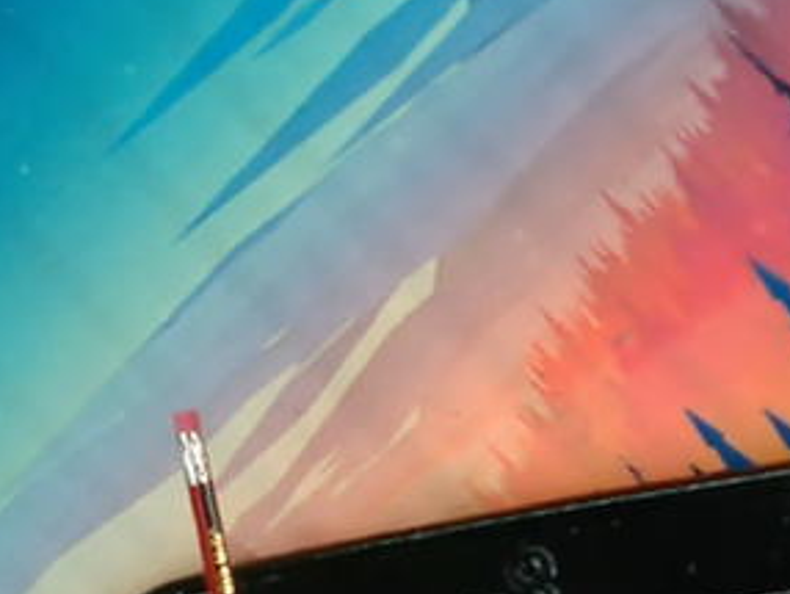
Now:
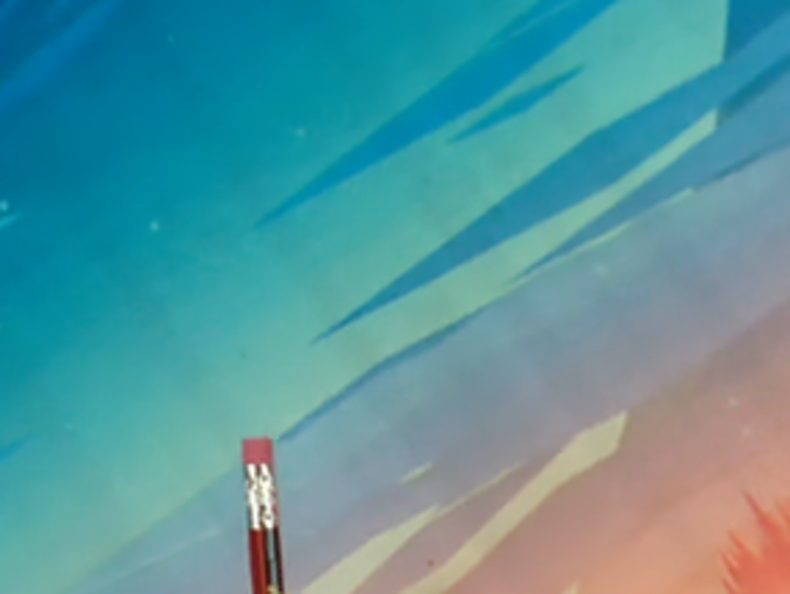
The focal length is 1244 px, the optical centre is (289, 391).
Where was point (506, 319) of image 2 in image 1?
[326, 198]
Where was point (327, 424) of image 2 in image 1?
[194, 310]
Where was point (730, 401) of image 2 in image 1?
[517, 235]
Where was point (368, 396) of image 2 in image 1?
[224, 281]
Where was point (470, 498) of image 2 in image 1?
[321, 351]
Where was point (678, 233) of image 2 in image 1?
[453, 103]
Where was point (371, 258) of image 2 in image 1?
[206, 166]
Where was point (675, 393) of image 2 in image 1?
[472, 236]
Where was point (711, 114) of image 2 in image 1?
out of view
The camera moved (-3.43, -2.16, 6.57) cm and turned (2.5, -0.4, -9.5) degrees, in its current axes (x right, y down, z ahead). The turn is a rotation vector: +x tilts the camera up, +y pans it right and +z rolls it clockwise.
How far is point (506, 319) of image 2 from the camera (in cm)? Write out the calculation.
Same point in image 1: (326, 198)
Lens distortion: small
Without the rotation = (326, 198) rotated by (-2.5, 0.4, 9.5) degrees = (361, 262)
Parallax in x = 361 − 506 = -145 px
Pixels from centre = 361 − 289 = 72 px
Depth = (focal length × move right − pixels from centre × move ahead) / parallax = (1244 × (-3.43) − 72 × 6.57) / (-145) = (-4266.92 − 473.04) / (-145) = -4739.96 / (-145) = 32.7 cm
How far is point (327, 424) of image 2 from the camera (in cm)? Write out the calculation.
Same point in image 1: (194, 310)
Lens distortion: small
Without the rotation = (194, 310) rotated by (-2.5, 0.4, 9.5) degrees = (213, 350)
Parallax in x = 213 − 327 = -114 px
Pixels from centre = 213 − 289 = -76 px
Depth = (focal length × move right − pixels from centre × move ahead) / parallax = (1244 × (-3.43) − (-76) × 6.57) / (-114) = (-4266.92 − (-499.32)) / (-114) = -3767.6 / (-114) = 33.0 cm
